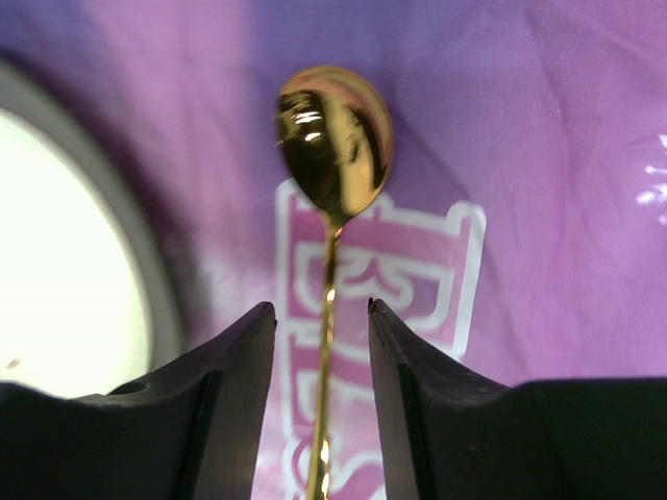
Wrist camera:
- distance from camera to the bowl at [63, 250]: 19.1 cm
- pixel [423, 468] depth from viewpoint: 6.0 cm
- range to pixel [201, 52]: 14.3 cm
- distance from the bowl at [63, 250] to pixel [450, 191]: 17.6 cm
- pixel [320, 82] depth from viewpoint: 12.1 cm
